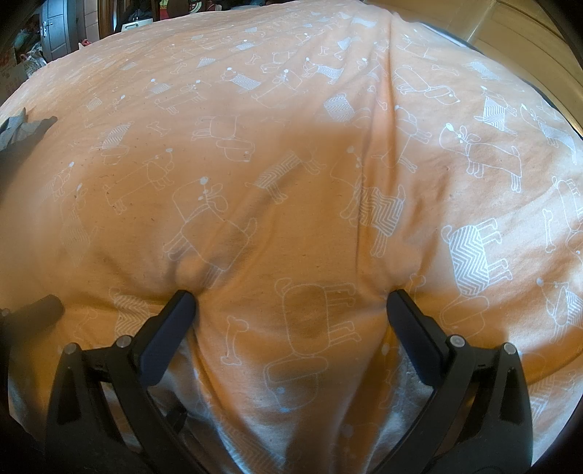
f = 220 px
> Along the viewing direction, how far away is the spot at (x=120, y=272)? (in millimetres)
99
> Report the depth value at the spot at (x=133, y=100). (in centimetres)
16.9
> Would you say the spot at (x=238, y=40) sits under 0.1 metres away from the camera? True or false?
false
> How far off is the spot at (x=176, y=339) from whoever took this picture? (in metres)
0.087
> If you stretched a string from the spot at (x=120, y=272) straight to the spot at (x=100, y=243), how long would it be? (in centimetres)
2.5
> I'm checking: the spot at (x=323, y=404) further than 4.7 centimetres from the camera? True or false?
true
